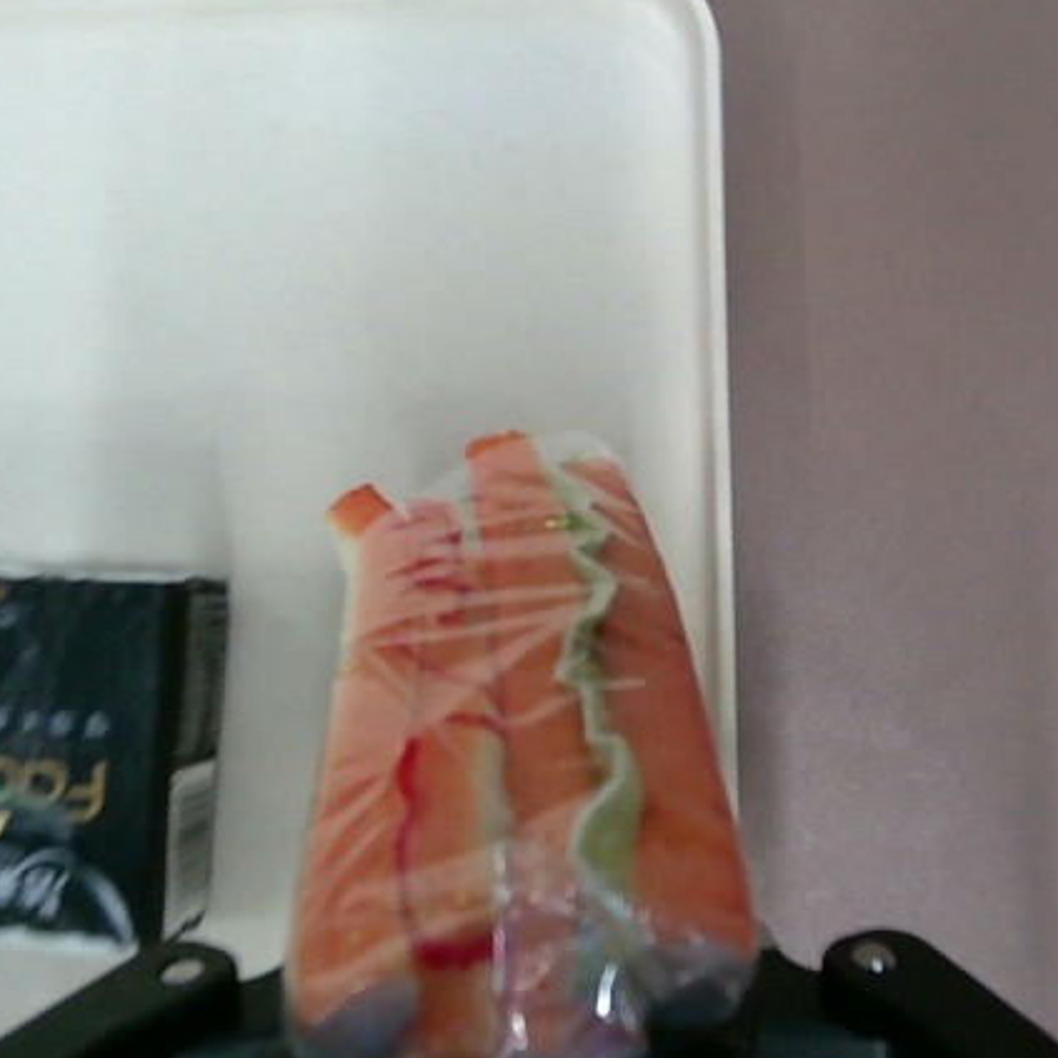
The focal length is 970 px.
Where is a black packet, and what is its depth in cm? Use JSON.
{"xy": [46, 759], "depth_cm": 18.0}
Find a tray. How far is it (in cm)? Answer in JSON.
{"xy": [181, 228], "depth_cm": 22.4}
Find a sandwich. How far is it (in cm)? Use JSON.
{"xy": [518, 759], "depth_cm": 9.6}
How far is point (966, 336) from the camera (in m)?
0.22
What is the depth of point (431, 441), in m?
0.22
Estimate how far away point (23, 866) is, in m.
0.18
